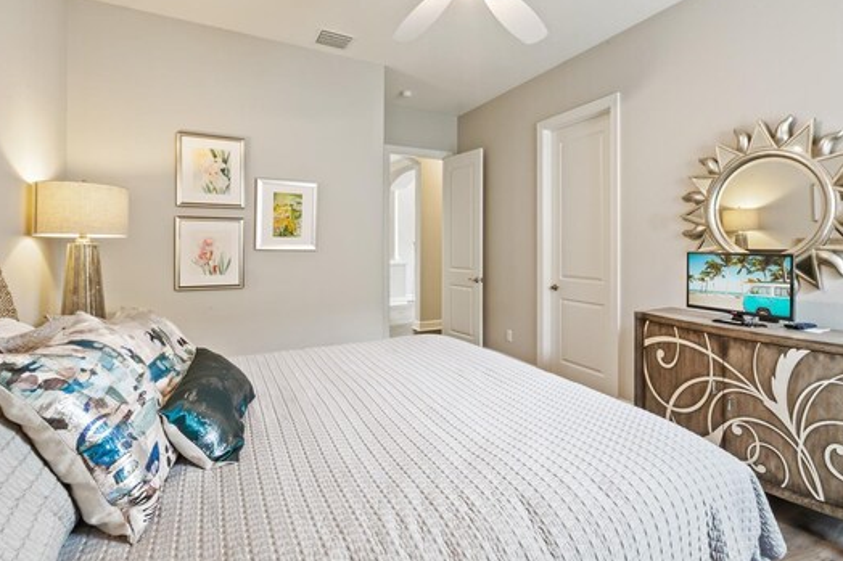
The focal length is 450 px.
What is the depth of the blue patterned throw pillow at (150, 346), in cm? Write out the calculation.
Endpoints: (117, 312), (172, 392)
Actual span ≈ 29.7 cm
Apparent span = sqrt((172 - 117)^2 + (392 - 312)^2) = 97 px
Depth = focal length * actual span / apparent span = 450 * 29.7 / 97 = 137.8 cm
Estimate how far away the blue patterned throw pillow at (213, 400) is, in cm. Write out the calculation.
Endpoints: (237, 366), (184, 458)
Actual span ≈ 26.2 cm
Apparent span = sqrt((237 - 184)^2 + (458 - 366)^2) = 106 px
Depth = focal length * actual span / apparent span = 450 * 26.2 / 106 = 111.2 cm
